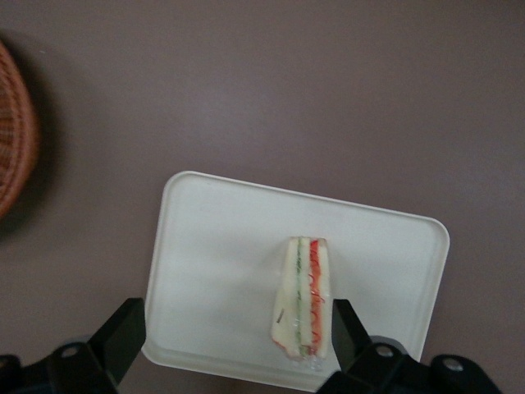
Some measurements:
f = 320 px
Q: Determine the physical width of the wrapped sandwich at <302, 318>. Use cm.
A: roughly 7.1 centimetres
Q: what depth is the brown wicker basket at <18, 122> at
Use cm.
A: roughly 35.3 centimetres
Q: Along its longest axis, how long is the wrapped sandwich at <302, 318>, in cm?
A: roughly 15.6 centimetres
